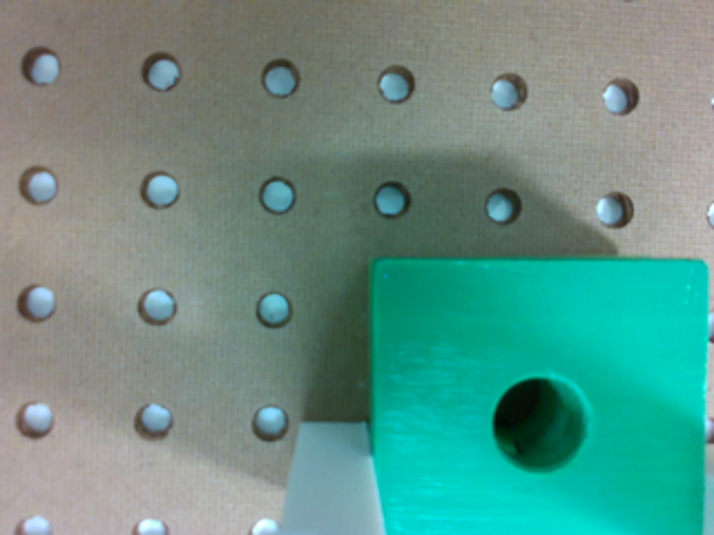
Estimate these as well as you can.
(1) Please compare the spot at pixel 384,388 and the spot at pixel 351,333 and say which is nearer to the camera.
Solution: The spot at pixel 384,388 is the nearer one.
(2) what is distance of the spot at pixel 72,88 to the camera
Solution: I'd estimate 14.5 cm.
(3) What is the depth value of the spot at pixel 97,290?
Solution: Maybe 14.7 cm.
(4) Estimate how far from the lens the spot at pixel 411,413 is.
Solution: It's about 6.4 cm away.
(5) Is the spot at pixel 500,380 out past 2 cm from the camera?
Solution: Yes
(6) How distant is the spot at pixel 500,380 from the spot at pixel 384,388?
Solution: About 9.3 cm.
